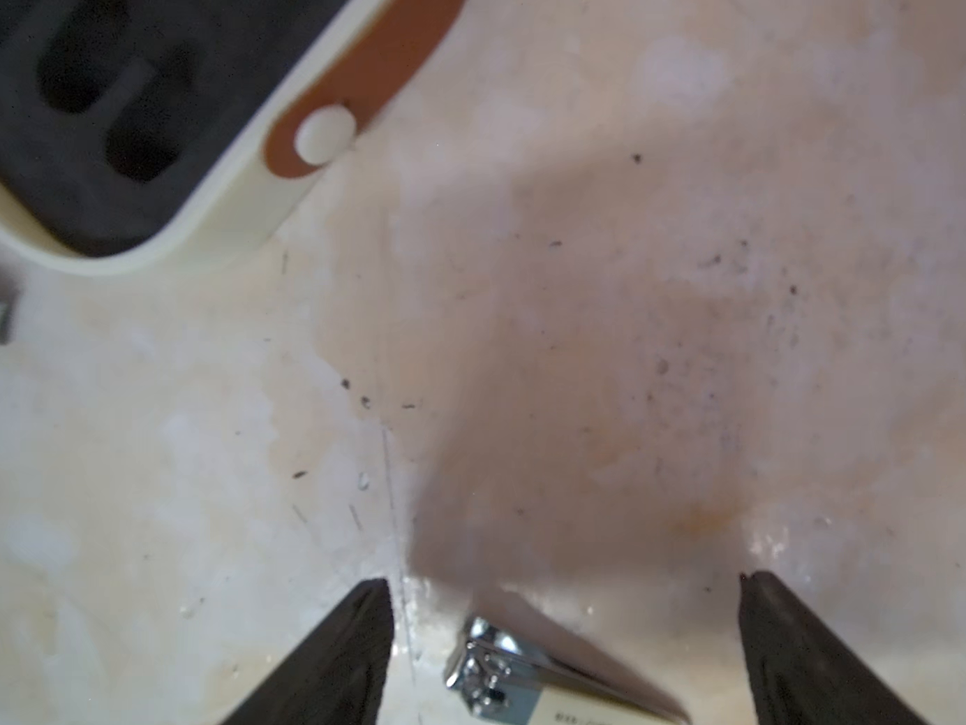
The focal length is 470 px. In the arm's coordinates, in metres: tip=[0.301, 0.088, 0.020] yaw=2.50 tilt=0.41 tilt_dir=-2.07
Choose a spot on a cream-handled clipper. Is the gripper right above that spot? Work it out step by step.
Cream-handled clipper: at (568, 693)
Spot straight below the gripper: (560, 589)
Error right in the image ≈ 0.002 m
Error up in the image ≈ -0.018 m
Image right, in the arm's axes = (cos(yaw), sin(yaw)) = (cos(2.50), sin(2.50)) = (-0.801, 0.598)
Image up, in the arm's axes = (-sin(yaw), cos(yaw)) = (-0.598, -0.801)
Move = error right · image right + error up · image up = 0.002 · (-0.801, 0.598) + (-0.018) · (-0.598, -0.801) = (0.009, 0.016) m
Target = tip + move = (0.301, 0.088) + (0.009, 0.016) = (0.310, 0.104) m
Distance to move = √(0.009² + 0.016²) = 0.018 m
Lined up (within 0.02 m)? 0.018 < 0.02, so yes
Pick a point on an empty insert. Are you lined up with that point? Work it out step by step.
Empty insert: at (67, 84)
Spot straight below the gripper: (560, 589)
Error right in the image ≈ -0.088 m
Error up in the image ≈ 0.096 m
Image right, in the arm's axes = (cos(yaw), sin(yaw)) = (cos(2.50), sin(2.50)) = (-0.801, 0.598)
Image up, in the arm's axes = (-sin(yaw), cos(yaw)) = (-0.598, -0.801)
Move = error right · image right + error up · image up = -0.088 · (-0.801, 0.598) + 0.096 · (-0.598, -0.801) = (0.013, -0.130) m
Target = tip + move = (0.301, 0.088) + (0.013, -0.130) = (0.314, -0.042) m
Distance to move = √(0.013² + (-0.130)²) = 0.131 m
Lined up (within 0.02 m)? 0.131 ≥ 0.02, so no
